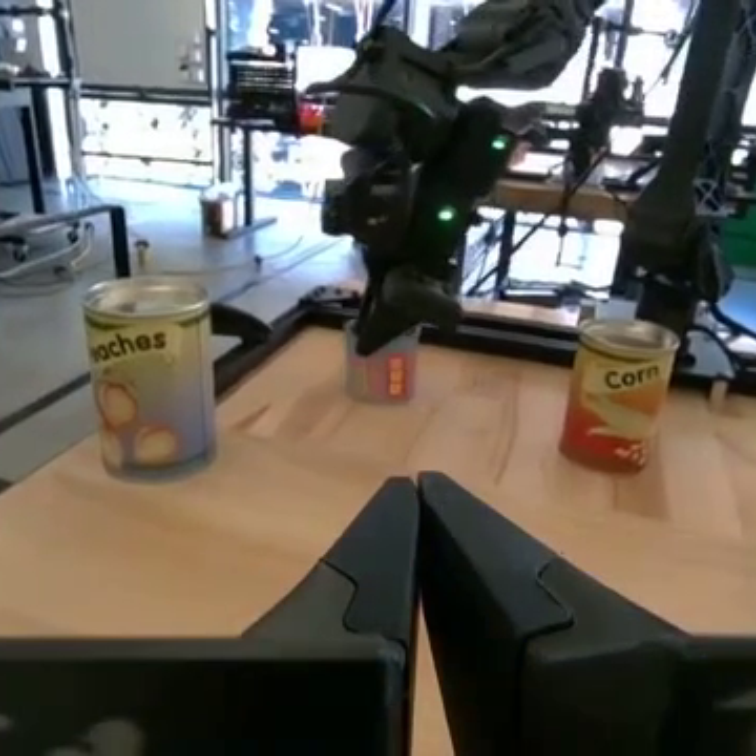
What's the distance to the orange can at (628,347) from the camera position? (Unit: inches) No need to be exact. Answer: The orange can at (628,347) sits about 18 in away.
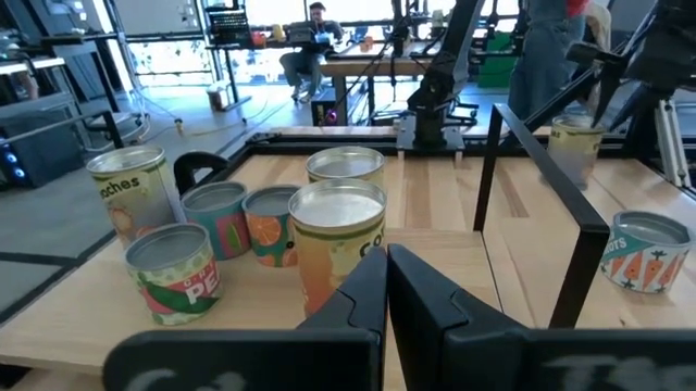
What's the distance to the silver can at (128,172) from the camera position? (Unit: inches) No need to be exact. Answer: The silver can at (128,172) sits about 13 in away.
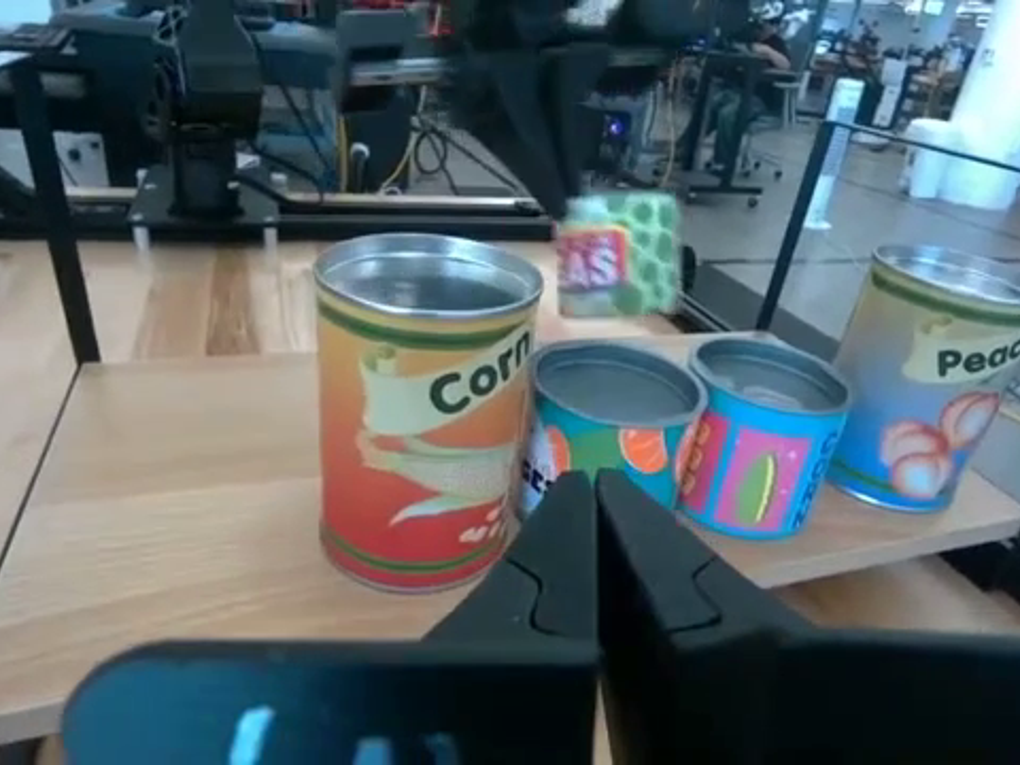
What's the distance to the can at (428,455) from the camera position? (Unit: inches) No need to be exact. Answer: The can at (428,455) sits about 8 in away.
